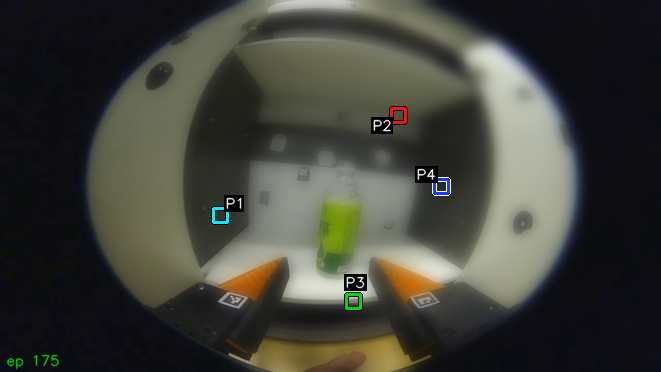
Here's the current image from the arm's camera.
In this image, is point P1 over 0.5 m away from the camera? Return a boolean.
False
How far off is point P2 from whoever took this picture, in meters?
Approximately 0.411 m
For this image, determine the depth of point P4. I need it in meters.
Approximately 0.340 m
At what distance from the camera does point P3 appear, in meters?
Approximately 0.184 m
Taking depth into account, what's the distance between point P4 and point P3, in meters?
Approximately 0.344 m
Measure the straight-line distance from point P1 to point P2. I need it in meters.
Approximately 0.530 m
